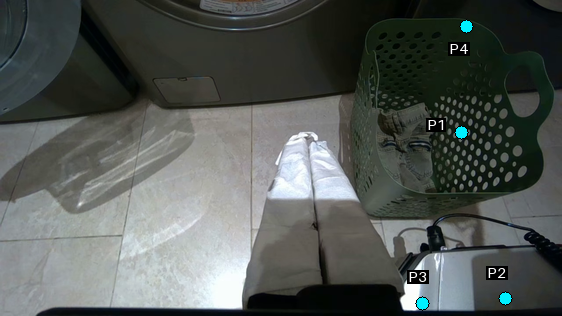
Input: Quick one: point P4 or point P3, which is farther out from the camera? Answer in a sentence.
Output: That's point P4.
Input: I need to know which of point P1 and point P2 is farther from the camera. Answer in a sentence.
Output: It's point P1.
